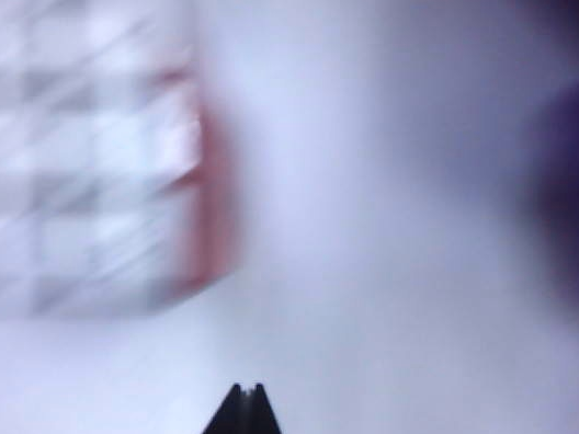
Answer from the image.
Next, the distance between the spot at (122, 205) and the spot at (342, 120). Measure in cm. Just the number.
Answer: 6.9
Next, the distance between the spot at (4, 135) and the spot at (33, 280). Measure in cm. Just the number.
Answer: 4.3
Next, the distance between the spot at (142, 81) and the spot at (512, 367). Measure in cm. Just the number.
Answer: 13.5
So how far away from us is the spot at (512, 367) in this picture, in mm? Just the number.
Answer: 142
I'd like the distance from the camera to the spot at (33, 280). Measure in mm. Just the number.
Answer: 143
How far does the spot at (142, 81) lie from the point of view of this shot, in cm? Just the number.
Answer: 14.8
